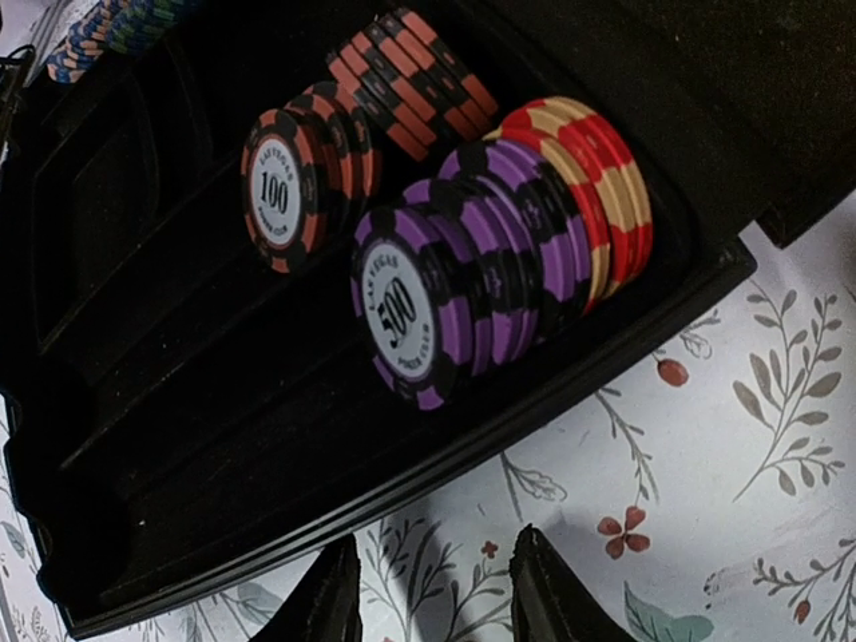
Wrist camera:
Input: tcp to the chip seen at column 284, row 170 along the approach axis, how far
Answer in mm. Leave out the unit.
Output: 38
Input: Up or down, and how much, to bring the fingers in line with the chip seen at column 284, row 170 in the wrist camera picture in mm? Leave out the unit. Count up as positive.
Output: 76
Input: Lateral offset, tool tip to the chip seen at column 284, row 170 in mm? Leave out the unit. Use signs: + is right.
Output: -34
